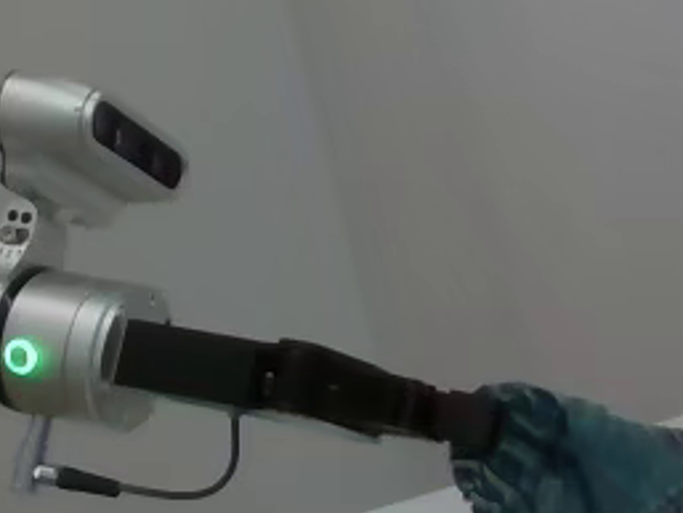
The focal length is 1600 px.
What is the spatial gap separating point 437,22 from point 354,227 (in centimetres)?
27.6

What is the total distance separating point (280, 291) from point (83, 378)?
742 mm

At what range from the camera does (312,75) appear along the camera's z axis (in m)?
1.416

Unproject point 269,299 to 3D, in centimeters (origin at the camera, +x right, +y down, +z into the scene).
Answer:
(-5.8, 3.5, 131.1)

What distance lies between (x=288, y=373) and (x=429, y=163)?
72.3cm

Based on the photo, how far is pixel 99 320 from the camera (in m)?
0.579

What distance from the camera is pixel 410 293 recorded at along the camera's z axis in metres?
1.378

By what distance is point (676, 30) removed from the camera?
0.953 m

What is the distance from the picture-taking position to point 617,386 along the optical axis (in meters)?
1.123

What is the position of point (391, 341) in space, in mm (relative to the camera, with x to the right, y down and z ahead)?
(45, 76, 1435)

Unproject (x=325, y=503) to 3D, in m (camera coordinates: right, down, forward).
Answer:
(-0.014, 0.209, 1.359)

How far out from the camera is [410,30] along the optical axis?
124.7cm

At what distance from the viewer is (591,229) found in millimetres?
1098

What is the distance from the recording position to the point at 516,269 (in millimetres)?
1203

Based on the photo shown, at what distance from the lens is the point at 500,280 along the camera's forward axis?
1.232 metres

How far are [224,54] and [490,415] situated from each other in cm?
74.2
